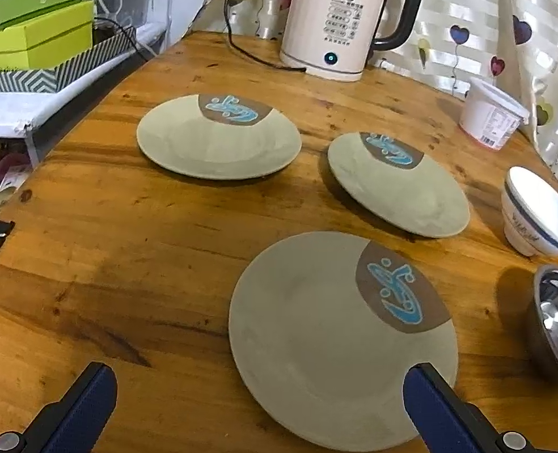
Which has the larger distance to the camera, the plates at pixel (342, 340) or the spot at (201, 253)?
the spot at (201, 253)

Any idea how far the spot at (201, 253) is from the plates at pixel (342, 340)? (in cm) Spell it out.
eleven centimetres

how far is it the spot at (206, 19) to the spot at (466, 5)
(in cm) Spell it out.
fifty-five centimetres

How far off is the spot at (341, 5) from whoever took this picture? (in cm) Spell it out.
forty-three centimetres

Quick one: how much further out is the spot at (206, 19) than the spot at (318, 134)? (in cm) Spell it out.
twenty-four centimetres

Is the separation between the spot at (303, 313) and the camera under 10 centimetres?
no

Find the distance between the spot at (12, 190) and the camera. (in cm) Spell it out.
fifty-two centimetres

what is distance of the spot at (466, 5) to the camera
(in cm) Spell it out.
fifty-six centimetres

